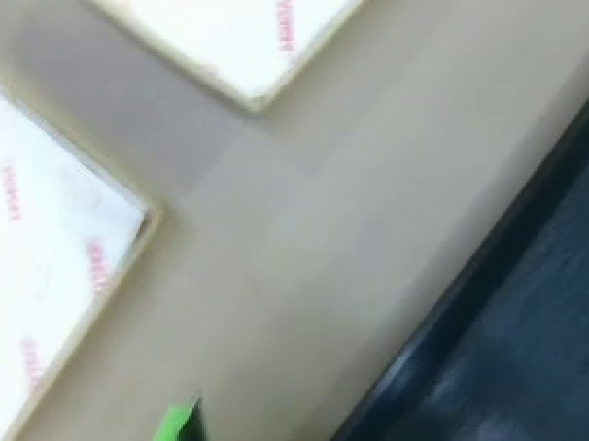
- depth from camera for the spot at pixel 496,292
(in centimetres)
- Roughly 24.4 cm from the viewpoint.
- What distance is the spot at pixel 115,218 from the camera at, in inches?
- That's 10.0 in.
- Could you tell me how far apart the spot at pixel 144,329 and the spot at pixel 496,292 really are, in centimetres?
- ~12.7 cm
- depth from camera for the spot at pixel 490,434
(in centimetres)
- About 23.9 cm.
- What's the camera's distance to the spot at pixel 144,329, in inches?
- That's 9.8 in.
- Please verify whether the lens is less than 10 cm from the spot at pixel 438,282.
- No.
